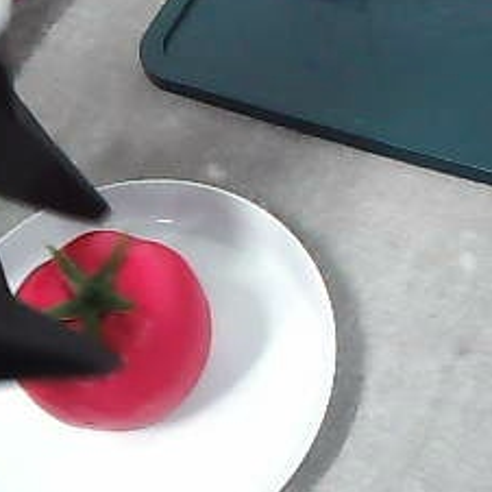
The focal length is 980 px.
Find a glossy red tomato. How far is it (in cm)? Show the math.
Position in the image: (118, 288)
Opposite edges: (114, 231), (114, 427)
Span in the image = 427 - 231 = 196 px
Real span ≈ 7.7 cm
Depth = focal length × real span / span in the image = 980 × 7.7 / 196 = 38.5 cm
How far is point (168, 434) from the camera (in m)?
0.41
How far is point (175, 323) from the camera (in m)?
0.37
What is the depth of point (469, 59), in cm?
44.5
